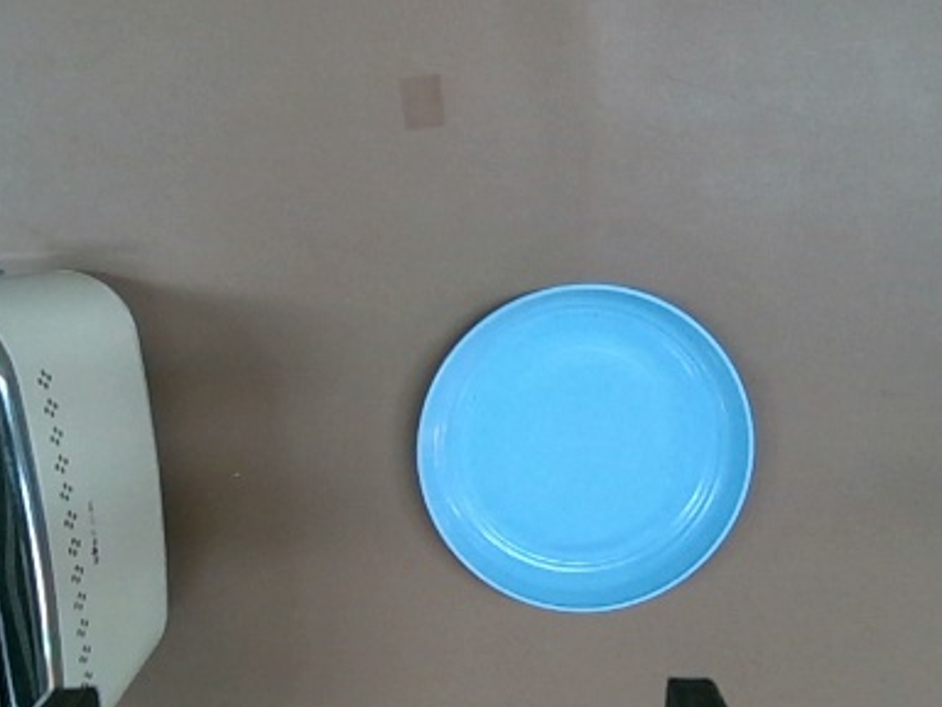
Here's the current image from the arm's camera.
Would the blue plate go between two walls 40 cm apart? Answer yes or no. Yes.
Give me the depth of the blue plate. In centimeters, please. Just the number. 57.5
